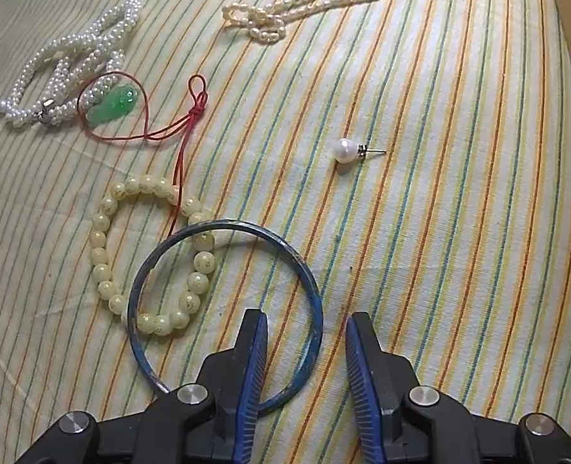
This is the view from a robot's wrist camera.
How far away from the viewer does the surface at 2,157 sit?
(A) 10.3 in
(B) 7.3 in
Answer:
B
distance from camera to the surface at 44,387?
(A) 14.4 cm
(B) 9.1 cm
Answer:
A
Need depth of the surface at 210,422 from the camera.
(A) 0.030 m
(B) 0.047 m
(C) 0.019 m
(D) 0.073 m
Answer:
D
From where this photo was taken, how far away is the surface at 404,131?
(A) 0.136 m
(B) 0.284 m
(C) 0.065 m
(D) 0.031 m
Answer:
A
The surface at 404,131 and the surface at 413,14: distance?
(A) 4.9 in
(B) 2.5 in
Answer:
B
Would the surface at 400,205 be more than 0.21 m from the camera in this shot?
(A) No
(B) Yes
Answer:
A
